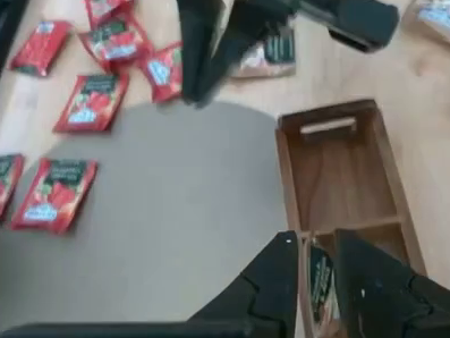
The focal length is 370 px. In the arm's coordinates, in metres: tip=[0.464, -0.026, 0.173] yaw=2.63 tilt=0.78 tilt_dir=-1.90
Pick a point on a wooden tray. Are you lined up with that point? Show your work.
Wooden tray: at (342, 171)
Spot straight below the gripper: (333, 298)
Gap right in the picture ≈ 0.013 m
Gap up in the picture ≈ 0.098 m
Picture right, in the arm's axes = (cos(yaw), sin(yaw)) = (cos(2.63), sin(2.63)) = (-0.872, 0.490)
Picture up, in the arm's axes = (-sin(yaw), cos(yaw)) = (-0.490, -0.872)
Move = gap right × picture right + gap up × picture up = 0.013 × (-0.872, 0.490) + 0.098 × (-0.490, -0.872) = (-0.059, -0.079) m
Goal = tip + move = (0.464, -0.026) + (-0.059, -0.079) = (0.405, -0.105) m
Distance to move = √((-0.059)² + (-0.079)²) = 0.099 m
Lined up (within 0.02 m)? 0.099 ≥ 0.02, so no
